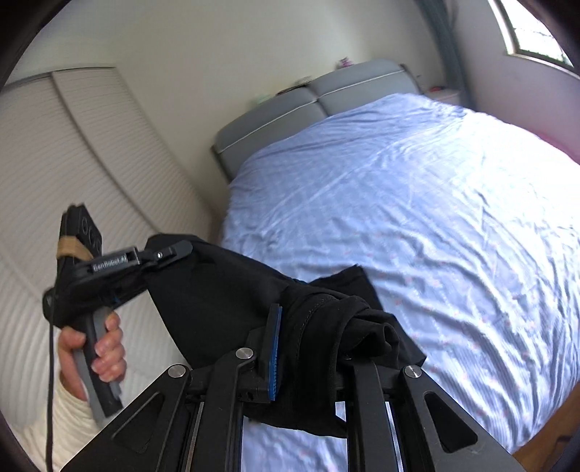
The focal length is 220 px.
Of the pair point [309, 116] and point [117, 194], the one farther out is point [309, 116].
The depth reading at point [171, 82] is 54.6 in.
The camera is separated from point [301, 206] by 35.8 in.
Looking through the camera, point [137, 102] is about 55.2 in away.
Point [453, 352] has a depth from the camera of 12.8 in.
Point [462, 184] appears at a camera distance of 22.0 in.
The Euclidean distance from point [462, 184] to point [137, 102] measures 99.3 in.
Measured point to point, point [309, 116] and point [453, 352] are 67.8 in apart.
